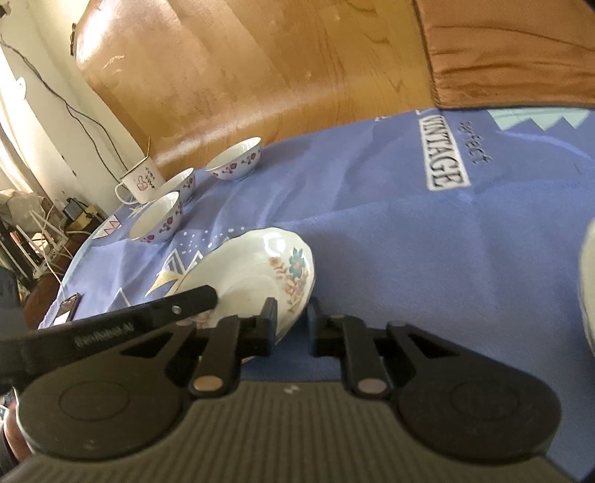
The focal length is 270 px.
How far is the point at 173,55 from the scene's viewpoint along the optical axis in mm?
442

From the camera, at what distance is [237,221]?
293mm

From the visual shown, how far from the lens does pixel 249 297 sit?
17.2cm

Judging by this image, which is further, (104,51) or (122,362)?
(104,51)

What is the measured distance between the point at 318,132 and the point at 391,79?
152 mm

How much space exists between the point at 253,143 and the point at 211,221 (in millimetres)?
148

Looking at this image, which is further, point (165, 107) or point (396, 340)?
point (165, 107)

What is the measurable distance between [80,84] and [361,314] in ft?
2.928

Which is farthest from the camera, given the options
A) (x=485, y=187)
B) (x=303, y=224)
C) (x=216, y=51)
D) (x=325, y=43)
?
(x=216, y=51)

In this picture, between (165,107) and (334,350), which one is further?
(165,107)

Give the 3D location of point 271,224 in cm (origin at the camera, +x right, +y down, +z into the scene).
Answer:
(-1.6, -1.3, 26.2)

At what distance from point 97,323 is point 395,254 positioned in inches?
6.89

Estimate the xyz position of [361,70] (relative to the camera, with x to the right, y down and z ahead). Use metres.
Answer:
(0.117, -0.271, 0.379)

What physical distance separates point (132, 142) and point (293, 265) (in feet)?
2.417

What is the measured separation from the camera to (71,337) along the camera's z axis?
91 millimetres

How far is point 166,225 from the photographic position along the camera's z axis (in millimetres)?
322

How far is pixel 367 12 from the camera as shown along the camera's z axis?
0.992 ft

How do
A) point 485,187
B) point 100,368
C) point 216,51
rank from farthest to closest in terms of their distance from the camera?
point 216,51 > point 485,187 > point 100,368

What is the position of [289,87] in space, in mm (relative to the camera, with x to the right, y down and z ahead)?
(0, -267, 442)

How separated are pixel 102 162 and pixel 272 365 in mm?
852

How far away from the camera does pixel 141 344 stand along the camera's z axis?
0.070 m

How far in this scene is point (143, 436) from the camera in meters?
0.037

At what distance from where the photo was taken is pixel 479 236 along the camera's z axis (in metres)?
0.144
